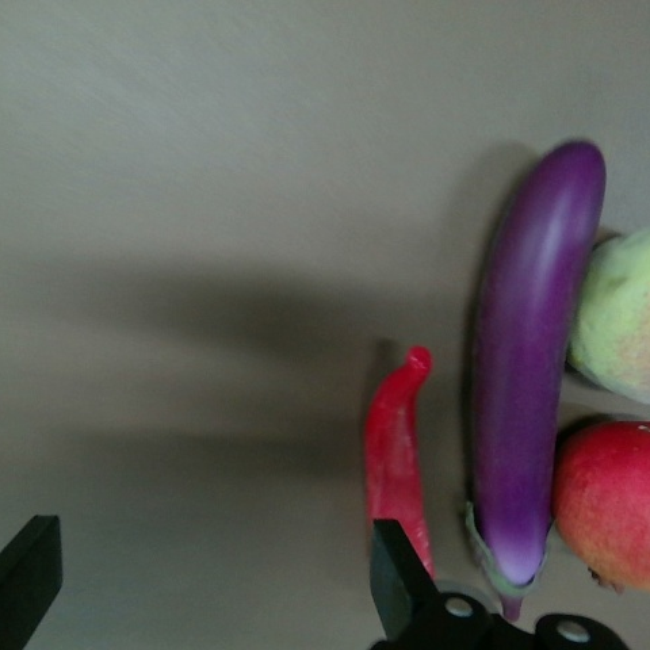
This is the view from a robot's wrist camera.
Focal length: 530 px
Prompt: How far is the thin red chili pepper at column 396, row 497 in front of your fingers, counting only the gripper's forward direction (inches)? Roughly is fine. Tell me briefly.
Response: The thin red chili pepper at column 396, row 497: 4in.

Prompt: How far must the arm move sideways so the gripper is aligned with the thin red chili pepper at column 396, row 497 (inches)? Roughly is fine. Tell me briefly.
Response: It's 3in right.

